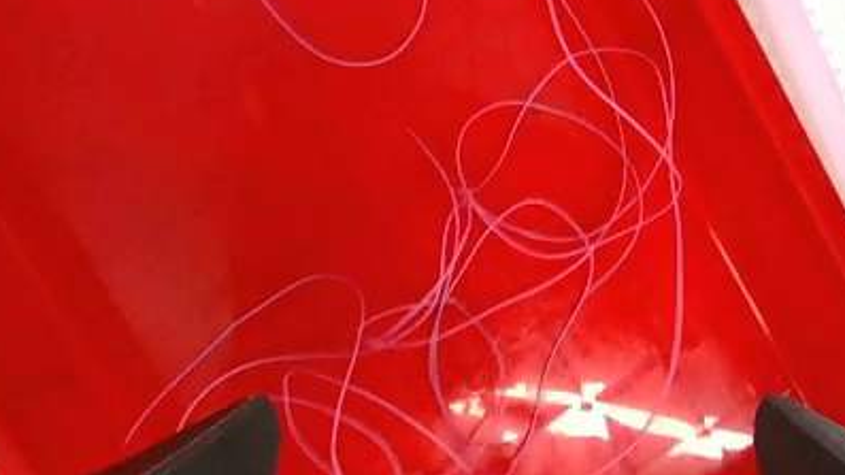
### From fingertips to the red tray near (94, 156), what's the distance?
~10.4in.

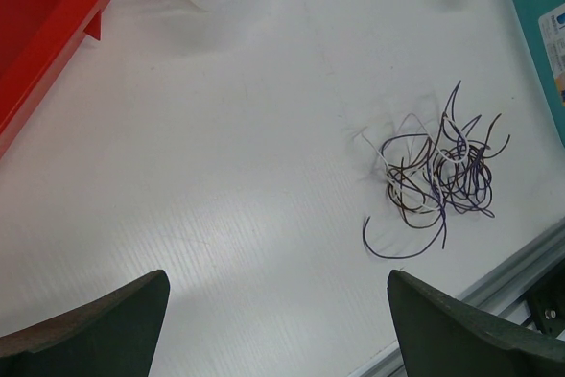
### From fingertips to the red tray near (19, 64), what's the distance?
~6.6in.

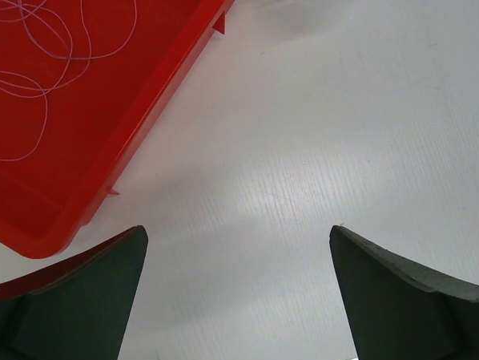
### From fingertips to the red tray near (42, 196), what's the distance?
~8.4in.

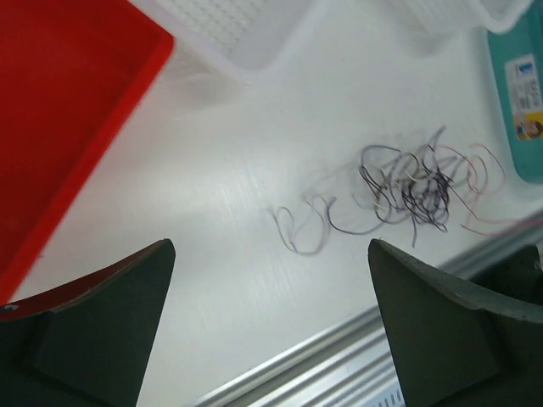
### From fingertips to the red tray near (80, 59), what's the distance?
~11.8in.

